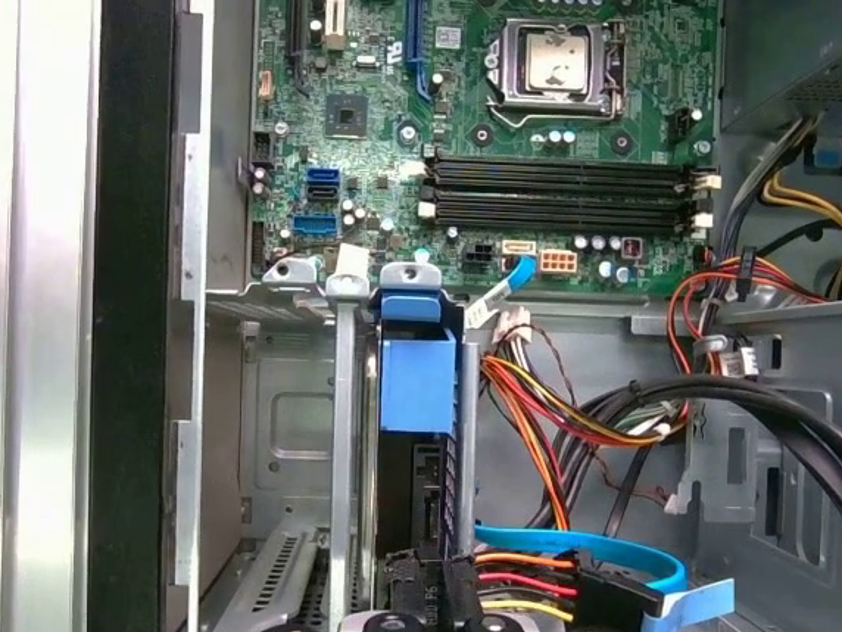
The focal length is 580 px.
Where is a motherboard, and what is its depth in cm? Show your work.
Position in the image: (467, 136)
Opposite edges: (252, 147), (711, 147)
Size in the image = 711 − 252 = 459 px
Real size ≈ 24.9 cm
Depth = focal length × real size / size in the image = 580 × 24.9 / 459 = 31.5 cm
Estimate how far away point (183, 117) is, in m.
0.156
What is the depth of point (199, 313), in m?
0.158
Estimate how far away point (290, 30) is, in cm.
30.6
